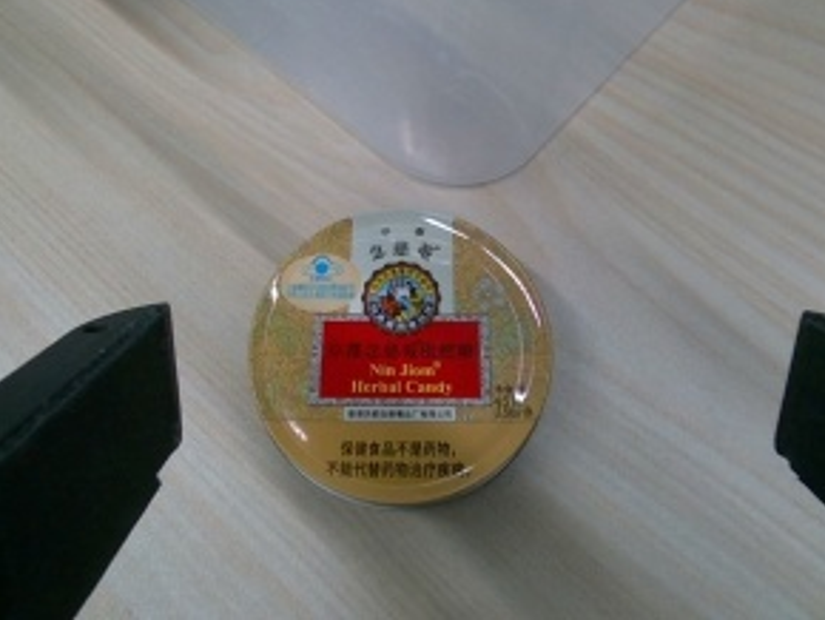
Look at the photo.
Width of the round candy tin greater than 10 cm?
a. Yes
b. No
b
